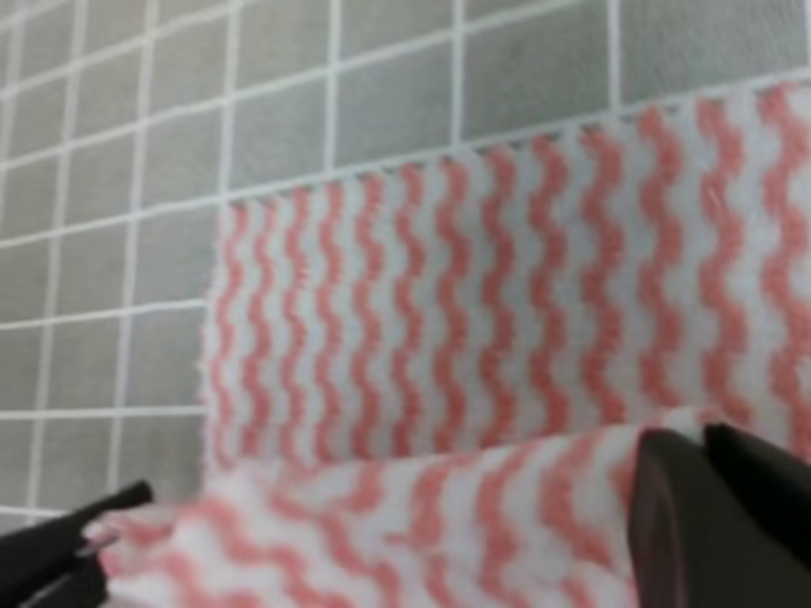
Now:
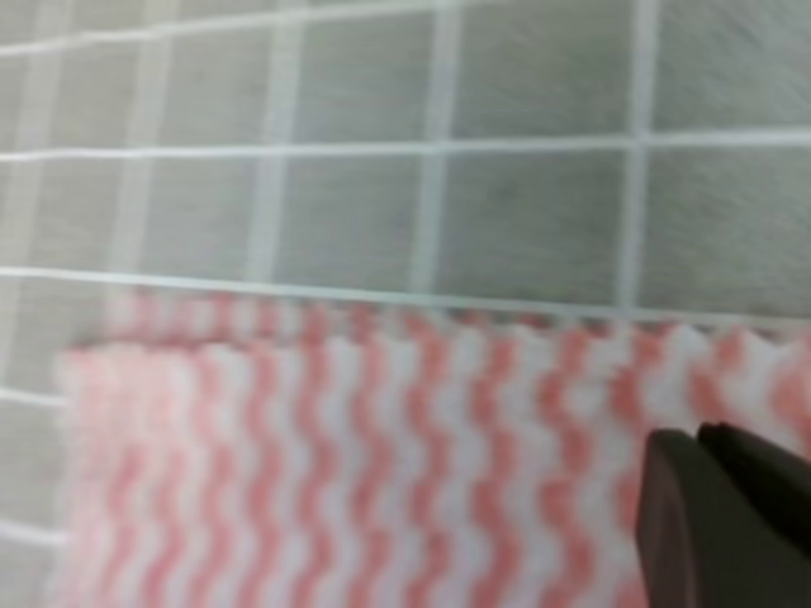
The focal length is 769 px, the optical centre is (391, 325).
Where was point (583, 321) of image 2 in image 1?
[583, 127]
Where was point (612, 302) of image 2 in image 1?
[605, 106]
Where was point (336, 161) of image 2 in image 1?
[380, 63]
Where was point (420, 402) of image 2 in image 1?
[468, 222]
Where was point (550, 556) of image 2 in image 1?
[583, 306]
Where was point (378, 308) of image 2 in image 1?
[427, 163]
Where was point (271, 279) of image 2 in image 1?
[342, 164]
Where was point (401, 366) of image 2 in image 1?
[450, 200]
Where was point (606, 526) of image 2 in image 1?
[622, 272]
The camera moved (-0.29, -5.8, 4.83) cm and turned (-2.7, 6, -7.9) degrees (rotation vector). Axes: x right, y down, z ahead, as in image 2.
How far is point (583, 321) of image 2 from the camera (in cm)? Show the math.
Same point in image 1: (583, 127)
Lens distortion: small
Corrected for the turn = (583, 127) rotated by (2.7, -6, 7.9) degrees = (529, 115)
Disparity in y = 115 - 321 = -206 px
Pixels from centre = 115 - 325 = -210 px
Depth = (focal length * move down - pixels from centre * move ahead) / disparity = (769 * (-5.8) - (-210) * 4.83) / (-206) = (-4460.2 - (-1014.3)) / (-206) = -3445.9 / (-206) = 16.7 cm
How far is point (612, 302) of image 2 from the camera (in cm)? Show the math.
Same point in image 1: (605, 106)
Lens distortion: small
Corrected for the turn = (605, 106) rotated by (2.7, -6, 7.9) degrees = (553, 98)
Disparity in y = 98 - 302 = -204 px
Pixels from centre = 98 - 325 = -227 px
Depth = (focal length * move down - pixels from centre * move ahead) / disparity = (769 * (-5.8) - (-227) * 4.83) / (-204) = (-4460.2 - (-1096.41)) / (-204) = -3363.79 / (-204) = 16.5 cm
